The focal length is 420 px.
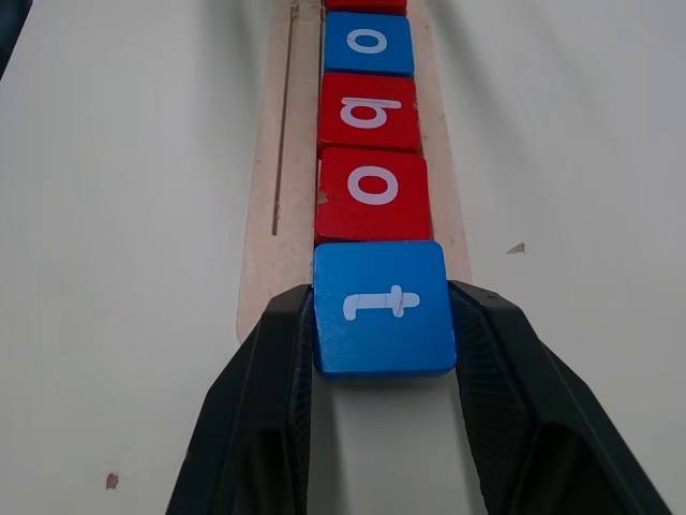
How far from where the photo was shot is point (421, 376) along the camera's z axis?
9.1cm

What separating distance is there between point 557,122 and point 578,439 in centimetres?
13.1

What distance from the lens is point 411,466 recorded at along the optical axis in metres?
0.101

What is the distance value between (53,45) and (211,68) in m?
0.060

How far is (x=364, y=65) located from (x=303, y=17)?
0.039m

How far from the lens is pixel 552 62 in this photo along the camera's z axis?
168 mm

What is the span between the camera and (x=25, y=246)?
0.120m

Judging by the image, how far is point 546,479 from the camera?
0.206 feet

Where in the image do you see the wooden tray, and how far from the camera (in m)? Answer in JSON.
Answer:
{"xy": [277, 161], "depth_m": 0.133}

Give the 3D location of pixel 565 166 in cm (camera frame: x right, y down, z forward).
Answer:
(7.9, -3.2, 14.6)

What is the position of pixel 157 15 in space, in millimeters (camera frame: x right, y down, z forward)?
(-71, -95, 164)

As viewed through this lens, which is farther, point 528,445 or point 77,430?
point 77,430

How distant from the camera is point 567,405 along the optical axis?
0.061 m

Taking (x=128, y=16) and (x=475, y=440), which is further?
(x=128, y=16)

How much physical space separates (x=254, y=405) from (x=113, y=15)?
0.171 meters

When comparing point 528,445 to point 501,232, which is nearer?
point 528,445

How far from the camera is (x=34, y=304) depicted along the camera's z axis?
0.113m

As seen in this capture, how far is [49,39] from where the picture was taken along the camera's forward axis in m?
0.156
